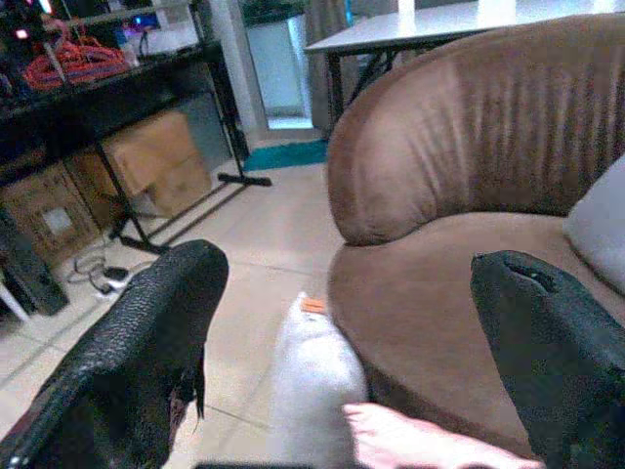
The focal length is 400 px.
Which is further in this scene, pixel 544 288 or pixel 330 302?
pixel 330 302

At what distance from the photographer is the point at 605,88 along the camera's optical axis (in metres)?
0.748

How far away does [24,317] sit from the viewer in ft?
4.745

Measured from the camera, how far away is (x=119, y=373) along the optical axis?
6.0cm

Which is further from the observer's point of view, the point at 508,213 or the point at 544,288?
the point at 508,213

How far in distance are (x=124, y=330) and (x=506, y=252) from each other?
0.082m

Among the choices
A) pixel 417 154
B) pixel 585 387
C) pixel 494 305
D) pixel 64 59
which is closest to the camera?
pixel 585 387

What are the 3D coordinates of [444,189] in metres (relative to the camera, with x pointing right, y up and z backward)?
(0.276, 0.100, -0.885)

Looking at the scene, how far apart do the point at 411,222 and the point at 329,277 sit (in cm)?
21.8

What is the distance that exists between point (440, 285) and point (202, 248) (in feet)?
2.138

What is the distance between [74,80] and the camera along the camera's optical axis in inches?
55.07

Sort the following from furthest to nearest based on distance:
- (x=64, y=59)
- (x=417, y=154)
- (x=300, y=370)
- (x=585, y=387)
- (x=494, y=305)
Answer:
1. (x=64, y=59)
2. (x=417, y=154)
3. (x=300, y=370)
4. (x=494, y=305)
5. (x=585, y=387)

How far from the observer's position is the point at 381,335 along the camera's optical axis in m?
0.661

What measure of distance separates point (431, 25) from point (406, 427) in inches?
39.80

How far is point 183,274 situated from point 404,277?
688 millimetres

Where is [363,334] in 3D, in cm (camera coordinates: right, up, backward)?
(7.4, -17.2, -68.2)

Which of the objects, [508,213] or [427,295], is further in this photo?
[508,213]

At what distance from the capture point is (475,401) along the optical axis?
1.802 ft

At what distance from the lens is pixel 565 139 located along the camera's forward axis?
788mm

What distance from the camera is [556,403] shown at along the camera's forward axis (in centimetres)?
7.0

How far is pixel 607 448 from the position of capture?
7.9 centimetres

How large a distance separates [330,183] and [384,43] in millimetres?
464

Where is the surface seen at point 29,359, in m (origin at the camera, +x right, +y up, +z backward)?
(-0.949, -0.408, -1.289)
